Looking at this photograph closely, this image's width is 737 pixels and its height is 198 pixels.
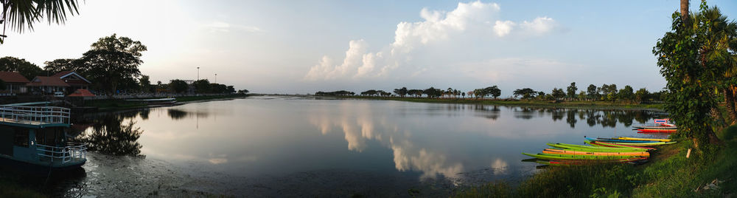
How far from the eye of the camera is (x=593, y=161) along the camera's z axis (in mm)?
14320

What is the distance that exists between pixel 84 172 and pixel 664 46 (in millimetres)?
24174

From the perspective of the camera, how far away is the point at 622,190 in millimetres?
10812

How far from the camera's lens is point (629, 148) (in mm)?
17047

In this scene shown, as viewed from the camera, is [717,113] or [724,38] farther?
[724,38]

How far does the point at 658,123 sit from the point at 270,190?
4810 centimetres

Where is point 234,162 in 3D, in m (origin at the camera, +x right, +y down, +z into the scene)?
(-7.74, 3.64, 17.02)

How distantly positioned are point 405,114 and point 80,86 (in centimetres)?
7292

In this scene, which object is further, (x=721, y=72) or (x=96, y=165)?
(x=96, y=165)

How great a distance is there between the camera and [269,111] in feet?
201

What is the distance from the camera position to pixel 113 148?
19797 millimetres

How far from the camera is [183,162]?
1697 cm

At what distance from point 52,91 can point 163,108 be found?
21.3 metres

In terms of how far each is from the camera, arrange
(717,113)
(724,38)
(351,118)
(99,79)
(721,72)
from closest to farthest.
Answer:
1. (721,72)
2. (717,113)
3. (724,38)
4. (351,118)
5. (99,79)

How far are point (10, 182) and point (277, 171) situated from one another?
31.3ft

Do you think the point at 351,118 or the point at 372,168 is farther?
the point at 351,118

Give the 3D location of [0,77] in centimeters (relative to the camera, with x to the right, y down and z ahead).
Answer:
(-6553, -387, 5238)

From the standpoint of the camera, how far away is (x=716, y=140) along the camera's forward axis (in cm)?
1145

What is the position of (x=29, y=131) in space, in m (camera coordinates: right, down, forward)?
(-14.89, 1.41, 12.94)

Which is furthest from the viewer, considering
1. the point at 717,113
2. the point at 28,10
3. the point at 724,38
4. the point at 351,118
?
the point at 351,118

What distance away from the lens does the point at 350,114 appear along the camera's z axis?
5447 centimetres

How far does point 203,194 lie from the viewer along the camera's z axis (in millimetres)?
11250

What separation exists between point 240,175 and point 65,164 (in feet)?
24.1
